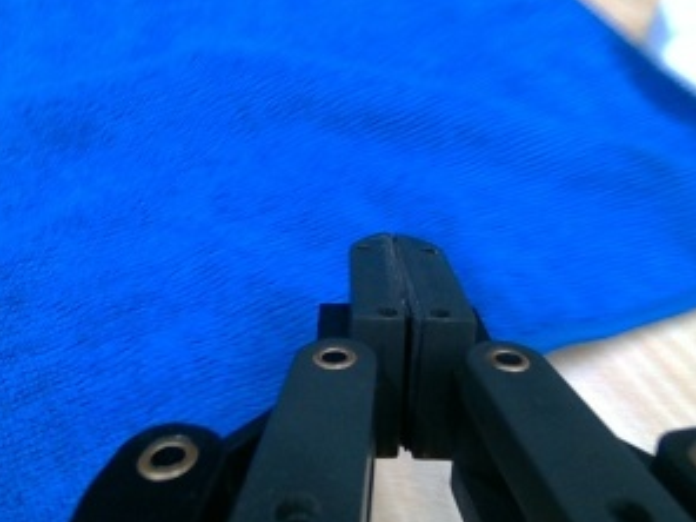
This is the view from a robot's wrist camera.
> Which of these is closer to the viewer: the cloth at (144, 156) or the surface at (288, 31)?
The cloth at (144, 156)
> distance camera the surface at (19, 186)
~16.2 centimetres
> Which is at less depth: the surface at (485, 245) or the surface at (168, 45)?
The surface at (485, 245)
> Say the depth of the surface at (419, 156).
~16.9 centimetres
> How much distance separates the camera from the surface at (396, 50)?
~20.0 centimetres
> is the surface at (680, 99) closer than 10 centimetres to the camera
No
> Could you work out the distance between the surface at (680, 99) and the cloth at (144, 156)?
~18.9 centimetres
